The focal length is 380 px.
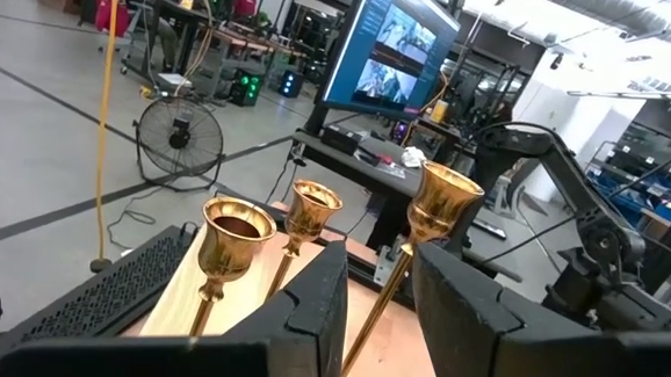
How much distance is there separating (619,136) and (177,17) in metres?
5.53

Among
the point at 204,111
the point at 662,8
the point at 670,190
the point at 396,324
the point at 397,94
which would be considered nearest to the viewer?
the point at 396,324

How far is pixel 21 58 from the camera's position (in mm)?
3425

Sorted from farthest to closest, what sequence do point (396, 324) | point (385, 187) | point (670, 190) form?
point (670, 190) → point (385, 187) → point (396, 324)

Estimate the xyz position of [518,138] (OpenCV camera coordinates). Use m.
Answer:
(0.314, -0.086, 0.638)

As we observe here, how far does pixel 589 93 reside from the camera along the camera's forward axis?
4.78 meters

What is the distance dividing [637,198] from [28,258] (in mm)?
6194

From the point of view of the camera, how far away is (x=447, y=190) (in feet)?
0.51

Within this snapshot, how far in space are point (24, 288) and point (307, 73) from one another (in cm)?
469.6

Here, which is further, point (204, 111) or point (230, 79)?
point (230, 79)

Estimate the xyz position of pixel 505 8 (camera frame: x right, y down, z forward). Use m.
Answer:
(2.252, -2.382, 4.894)

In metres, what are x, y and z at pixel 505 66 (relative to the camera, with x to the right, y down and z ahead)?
(2.289, -1.640, 4.990)

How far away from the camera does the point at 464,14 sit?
201.95 inches

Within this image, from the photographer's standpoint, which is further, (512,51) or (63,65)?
(512,51)

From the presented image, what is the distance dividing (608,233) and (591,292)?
0.291 feet

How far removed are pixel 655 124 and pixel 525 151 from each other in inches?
216.73

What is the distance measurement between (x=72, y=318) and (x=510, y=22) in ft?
18.53

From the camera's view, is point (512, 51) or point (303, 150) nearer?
point (303, 150)

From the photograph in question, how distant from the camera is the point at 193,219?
2272mm

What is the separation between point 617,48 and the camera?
4539 mm

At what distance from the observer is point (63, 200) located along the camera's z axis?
6.463ft

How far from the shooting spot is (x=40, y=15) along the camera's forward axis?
15.964ft

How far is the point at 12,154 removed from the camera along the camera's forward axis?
2140 mm
